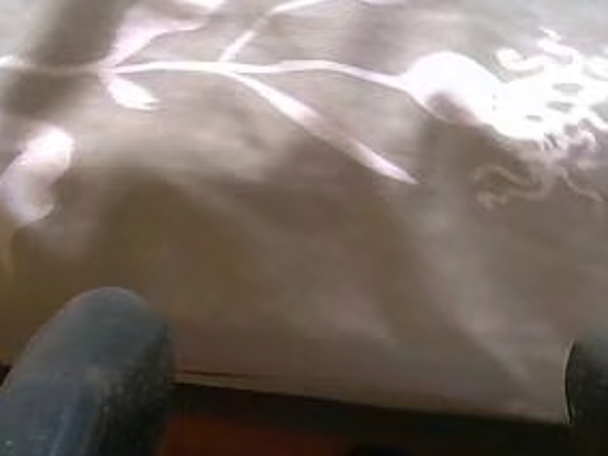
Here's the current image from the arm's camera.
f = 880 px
distance camera to the spot at pixel (429, 206) (cm):
23.5
real distance the spot at pixel (474, 345) to the spot at pixel (579, 165) (cm):
6.3
line length the spot at pixel (429, 206) to the spot at pixel (264, 302) (cm):
5.9
the spot at pixel (264, 302) range from camera (cm):
25.9
range to the spot at pixel (240, 339) (cm):
27.0
camera depth of the spot at pixel (412, 206) (cm):
23.5
depth of the spot at pixel (474, 345) (cm):
25.7
